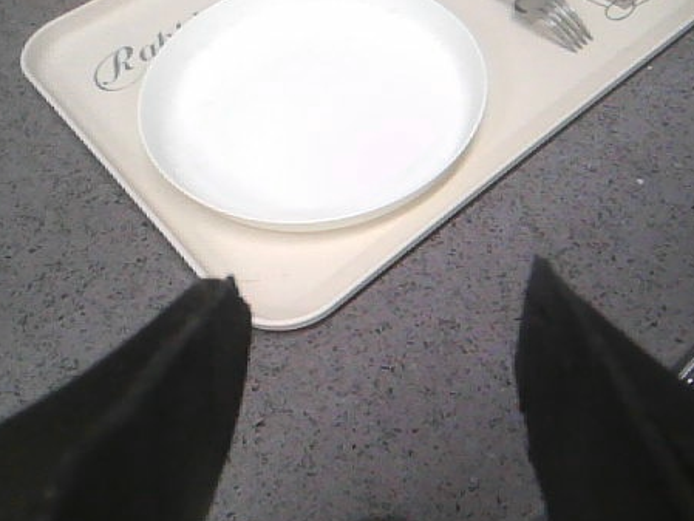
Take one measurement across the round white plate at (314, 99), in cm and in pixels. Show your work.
Physical span ≈ 18.1 cm
Edge pixels: (139, 102), (484, 102)
Span in the image = 484 - 139 = 345 px
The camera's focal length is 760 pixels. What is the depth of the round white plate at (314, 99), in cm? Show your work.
Depth = focal length * physical span / span in the image = 760 * 18.1 / 345 = 39.9 cm
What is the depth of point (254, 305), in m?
0.339
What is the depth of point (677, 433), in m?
0.077
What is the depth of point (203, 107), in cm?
41.7
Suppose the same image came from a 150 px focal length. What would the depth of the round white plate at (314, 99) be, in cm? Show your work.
Depth = focal length * physical span / span in the image = 150 * 18.1 / 345 = 7.9 cm
